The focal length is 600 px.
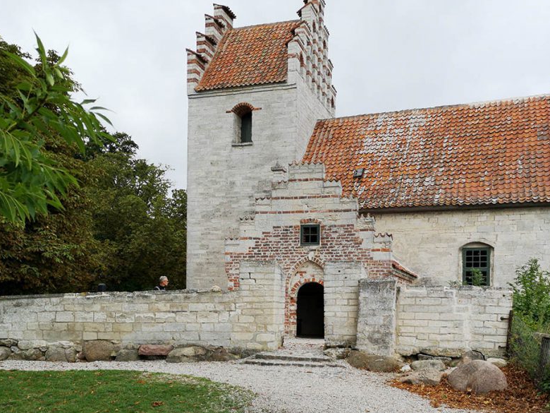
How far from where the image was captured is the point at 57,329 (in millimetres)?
14582

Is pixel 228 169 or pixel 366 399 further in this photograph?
pixel 228 169

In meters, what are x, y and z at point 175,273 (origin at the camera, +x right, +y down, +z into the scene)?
(-5.49, 3.68, 32.86)

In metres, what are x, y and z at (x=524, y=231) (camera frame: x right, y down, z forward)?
(7.94, 0.79, 19.20)

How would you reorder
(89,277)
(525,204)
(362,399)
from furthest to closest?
(89,277)
(525,204)
(362,399)

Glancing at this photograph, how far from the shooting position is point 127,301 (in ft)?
47.2

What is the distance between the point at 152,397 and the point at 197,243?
1358 centimetres

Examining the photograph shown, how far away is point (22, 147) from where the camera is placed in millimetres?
3491

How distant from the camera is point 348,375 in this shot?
12252 mm

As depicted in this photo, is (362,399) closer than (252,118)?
Yes

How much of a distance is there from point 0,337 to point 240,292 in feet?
20.0

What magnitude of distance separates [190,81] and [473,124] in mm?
11250

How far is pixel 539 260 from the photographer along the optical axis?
1899 cm

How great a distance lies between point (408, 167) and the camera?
21.5 meters

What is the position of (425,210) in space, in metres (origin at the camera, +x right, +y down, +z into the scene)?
(5.04, 0.14, 20.15)

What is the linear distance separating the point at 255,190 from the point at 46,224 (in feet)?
25.0

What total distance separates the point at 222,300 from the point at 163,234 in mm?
18300

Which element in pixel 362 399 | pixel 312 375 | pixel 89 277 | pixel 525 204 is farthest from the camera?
pixel 89 277

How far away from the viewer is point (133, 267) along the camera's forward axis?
32.7 meters

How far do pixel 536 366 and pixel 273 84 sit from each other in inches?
600

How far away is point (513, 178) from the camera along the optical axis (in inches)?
782

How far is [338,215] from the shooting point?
54.4ft

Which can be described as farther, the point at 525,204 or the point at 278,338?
the point at 525,204
